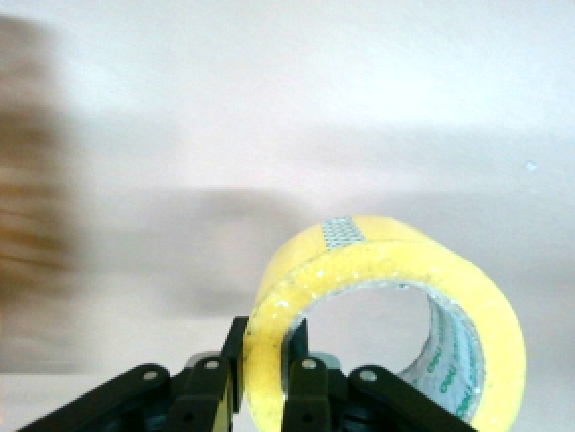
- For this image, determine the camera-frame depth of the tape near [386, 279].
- Around 0.130 m.
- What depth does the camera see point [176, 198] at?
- Around 0.276 m.
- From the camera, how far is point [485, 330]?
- Around 0.132 m.
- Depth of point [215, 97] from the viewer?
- Around 0.257 m.
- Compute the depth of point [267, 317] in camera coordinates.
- Around 0.135 m.
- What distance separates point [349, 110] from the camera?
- Around 0.271 m.
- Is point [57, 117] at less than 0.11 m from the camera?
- No.
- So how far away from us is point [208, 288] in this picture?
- Around 0.302 m.
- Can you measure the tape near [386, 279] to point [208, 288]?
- Around 0.206 m.
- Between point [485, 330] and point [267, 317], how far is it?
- Around 0.084 m.
